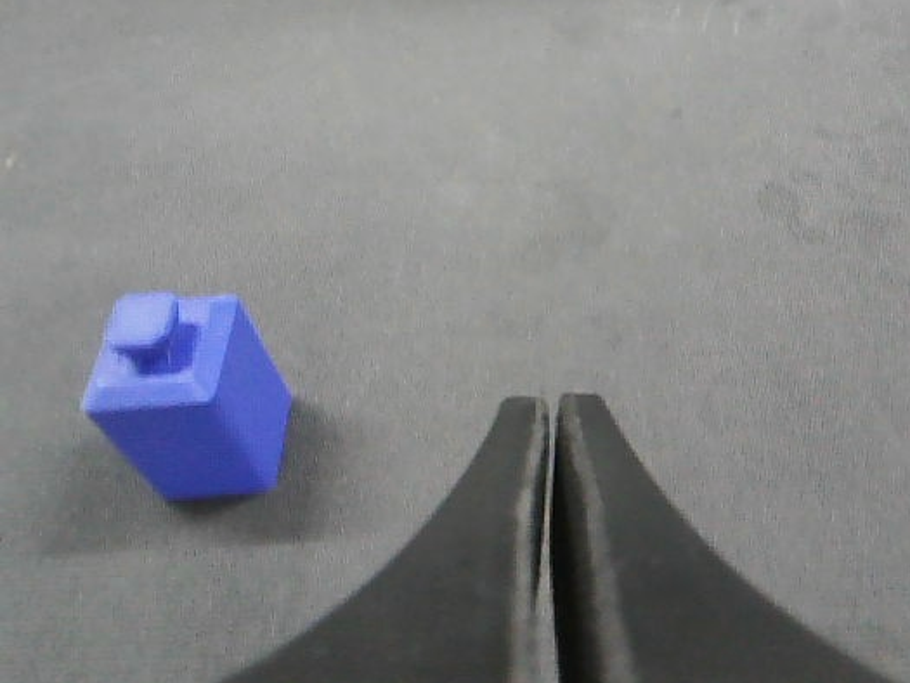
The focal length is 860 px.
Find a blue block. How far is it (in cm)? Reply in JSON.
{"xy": [186, 392], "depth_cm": 29.2}
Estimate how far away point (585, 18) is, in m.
0.553
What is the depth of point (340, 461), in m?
0.349
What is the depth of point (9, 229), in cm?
45.3
